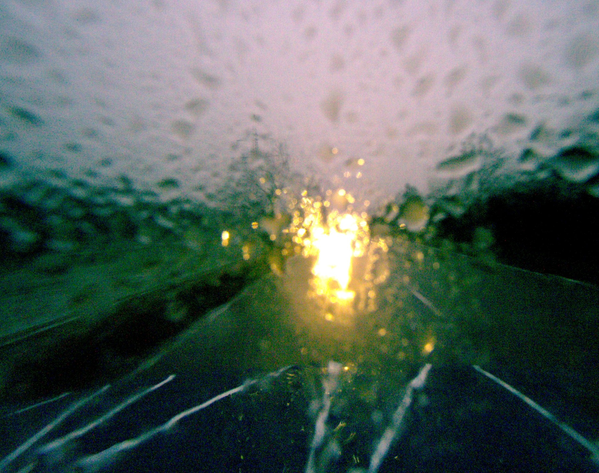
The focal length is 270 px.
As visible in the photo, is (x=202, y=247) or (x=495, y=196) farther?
(x=202, y=247)

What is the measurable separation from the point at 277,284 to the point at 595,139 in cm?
1421

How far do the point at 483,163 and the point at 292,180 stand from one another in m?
20.9

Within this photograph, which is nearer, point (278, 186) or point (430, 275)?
point (430, 275)

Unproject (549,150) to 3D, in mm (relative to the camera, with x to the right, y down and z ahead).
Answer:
(12261, -4171, 11687)

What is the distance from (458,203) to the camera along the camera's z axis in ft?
94.8

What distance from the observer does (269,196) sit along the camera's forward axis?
85.5 feet

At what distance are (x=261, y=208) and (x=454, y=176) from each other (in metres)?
22.0

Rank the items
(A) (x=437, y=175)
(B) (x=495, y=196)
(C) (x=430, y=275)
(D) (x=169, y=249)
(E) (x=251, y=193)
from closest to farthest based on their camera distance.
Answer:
(C) (x=430, y=275)
(B) (x=495, y=196)
(E) (x=251, y=193)
(A) (x=437, y=175)
(D) (x=169, y=249)

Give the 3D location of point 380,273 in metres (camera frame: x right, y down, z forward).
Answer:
(2.64, 1.18, 8.54)

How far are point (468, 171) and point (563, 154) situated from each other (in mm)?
18115

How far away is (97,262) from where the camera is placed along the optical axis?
151 ft

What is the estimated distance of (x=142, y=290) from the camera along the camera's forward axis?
21.8 meters

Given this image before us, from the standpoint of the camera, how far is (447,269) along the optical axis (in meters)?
8.88

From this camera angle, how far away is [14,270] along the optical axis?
1595 inches

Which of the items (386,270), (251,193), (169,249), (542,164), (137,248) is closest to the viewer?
(386,270)

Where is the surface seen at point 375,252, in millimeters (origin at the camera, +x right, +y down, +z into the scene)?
(4370, 891, 15069)

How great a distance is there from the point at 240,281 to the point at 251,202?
1689 cm

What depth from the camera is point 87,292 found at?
22.2 metres

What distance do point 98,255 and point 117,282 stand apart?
42531 mm

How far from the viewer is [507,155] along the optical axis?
25.9 meters

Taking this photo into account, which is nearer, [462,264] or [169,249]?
[462,264]

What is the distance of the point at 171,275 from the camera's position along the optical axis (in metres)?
28.1
